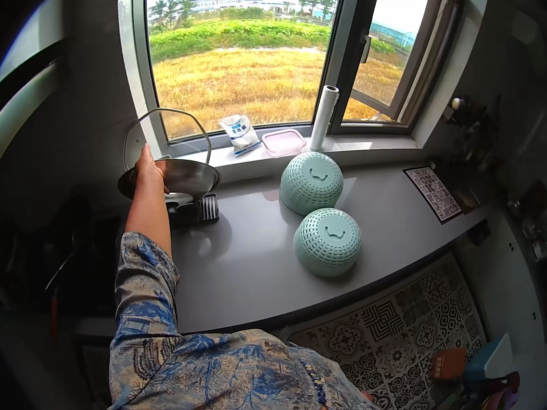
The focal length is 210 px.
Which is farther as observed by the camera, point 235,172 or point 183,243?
point 235,172

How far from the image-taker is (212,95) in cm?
418.7

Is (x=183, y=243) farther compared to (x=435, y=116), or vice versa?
(x=435, y=116)

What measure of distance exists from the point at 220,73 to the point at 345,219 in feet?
20.78

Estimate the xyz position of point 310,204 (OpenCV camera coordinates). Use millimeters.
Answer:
(130, -3, 746)

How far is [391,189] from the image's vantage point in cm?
147.2

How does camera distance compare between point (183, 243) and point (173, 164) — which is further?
point (183, 243)

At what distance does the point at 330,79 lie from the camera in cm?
75.5

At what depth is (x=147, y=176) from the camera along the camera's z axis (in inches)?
14.38

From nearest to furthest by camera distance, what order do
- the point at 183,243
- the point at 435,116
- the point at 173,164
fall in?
the point at 173,164
the point at 183,243
the point at 435,116

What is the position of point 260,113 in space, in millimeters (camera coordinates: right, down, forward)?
(-240, -1612, 3480)

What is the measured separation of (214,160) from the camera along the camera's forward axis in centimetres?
78.7

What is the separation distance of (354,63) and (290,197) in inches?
24.09

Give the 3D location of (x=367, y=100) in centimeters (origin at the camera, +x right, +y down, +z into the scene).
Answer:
(58.2, -67.5, 112.9)

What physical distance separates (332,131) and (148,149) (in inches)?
32.70

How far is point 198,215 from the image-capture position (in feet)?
2.56

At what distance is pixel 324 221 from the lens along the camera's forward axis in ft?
2.23

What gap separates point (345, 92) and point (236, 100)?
3.97 m

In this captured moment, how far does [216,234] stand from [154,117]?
526mm

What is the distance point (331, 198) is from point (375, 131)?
2.247 feet

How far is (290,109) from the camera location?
3.56m

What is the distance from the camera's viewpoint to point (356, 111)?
12.847 feet

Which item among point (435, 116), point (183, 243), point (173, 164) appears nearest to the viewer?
point (173, 164)
